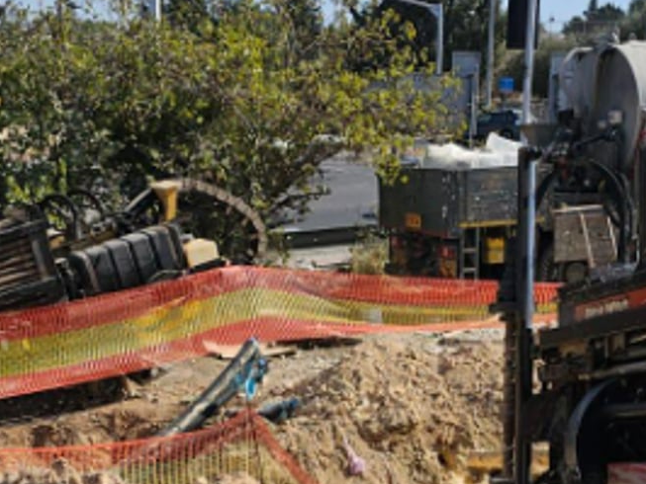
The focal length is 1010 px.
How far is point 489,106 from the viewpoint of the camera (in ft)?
134

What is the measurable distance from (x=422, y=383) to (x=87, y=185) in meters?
5.21

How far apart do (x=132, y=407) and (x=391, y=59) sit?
20.4 feet

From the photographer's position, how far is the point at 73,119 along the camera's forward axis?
36.7 feet

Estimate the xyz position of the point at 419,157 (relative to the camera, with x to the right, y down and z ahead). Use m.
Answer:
(1.27, -1.11, 13.28)

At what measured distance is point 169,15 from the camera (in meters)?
14.5

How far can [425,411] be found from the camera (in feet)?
24.4

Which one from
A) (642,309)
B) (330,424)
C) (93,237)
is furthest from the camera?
(93,237)

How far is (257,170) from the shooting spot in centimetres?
1232

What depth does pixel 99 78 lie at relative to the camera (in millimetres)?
11434

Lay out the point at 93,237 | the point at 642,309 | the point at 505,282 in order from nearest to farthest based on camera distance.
the point at 642,309 < the point at 505,282 < the point at 93,237

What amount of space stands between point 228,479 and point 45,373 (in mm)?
4549

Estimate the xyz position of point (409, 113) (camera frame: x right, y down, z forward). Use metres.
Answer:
(1.08, -1.62, 12.61)

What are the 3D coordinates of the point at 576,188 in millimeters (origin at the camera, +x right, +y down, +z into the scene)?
(2963, -634, 11899)

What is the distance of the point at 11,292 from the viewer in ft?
28.0

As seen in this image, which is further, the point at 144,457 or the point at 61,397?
the point at 61,397

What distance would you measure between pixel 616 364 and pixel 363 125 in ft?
25.1

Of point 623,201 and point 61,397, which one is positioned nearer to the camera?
point 623,201

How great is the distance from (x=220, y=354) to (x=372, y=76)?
496 cm

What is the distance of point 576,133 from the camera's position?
13239 mm

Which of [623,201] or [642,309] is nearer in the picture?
[642,309]

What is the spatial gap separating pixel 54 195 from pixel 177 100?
79.2 inches

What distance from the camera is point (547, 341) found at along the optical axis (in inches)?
213
